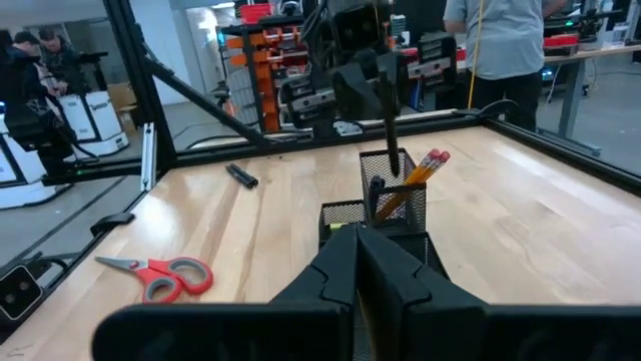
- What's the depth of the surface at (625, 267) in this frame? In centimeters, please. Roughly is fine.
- I'd estimate 30 centimeters.
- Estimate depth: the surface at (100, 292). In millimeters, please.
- Roughly 357 millimeters from the viewpoint.
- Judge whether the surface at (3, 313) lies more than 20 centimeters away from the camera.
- yes
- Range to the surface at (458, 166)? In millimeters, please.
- Its depth is about 544 millimeters.
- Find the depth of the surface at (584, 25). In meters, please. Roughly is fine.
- 2.40 meters.
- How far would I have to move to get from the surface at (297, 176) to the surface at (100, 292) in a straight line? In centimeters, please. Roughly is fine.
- My estimate is 34 centimeters.
